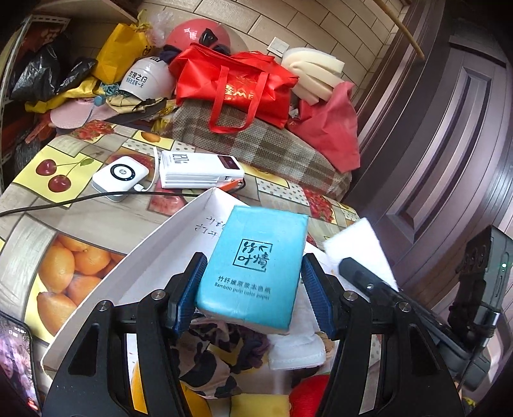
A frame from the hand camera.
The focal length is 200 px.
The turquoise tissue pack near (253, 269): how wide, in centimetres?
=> 4.7cm.
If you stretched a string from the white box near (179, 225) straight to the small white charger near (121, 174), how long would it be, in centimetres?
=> 12.4cm.
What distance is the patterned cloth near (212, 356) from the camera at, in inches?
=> 3.6in.
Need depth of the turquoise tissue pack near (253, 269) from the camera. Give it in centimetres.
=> 9.5cm.
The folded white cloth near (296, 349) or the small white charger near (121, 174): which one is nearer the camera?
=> The folded white cloth.
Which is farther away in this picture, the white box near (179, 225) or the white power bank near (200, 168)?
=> The white power bank.
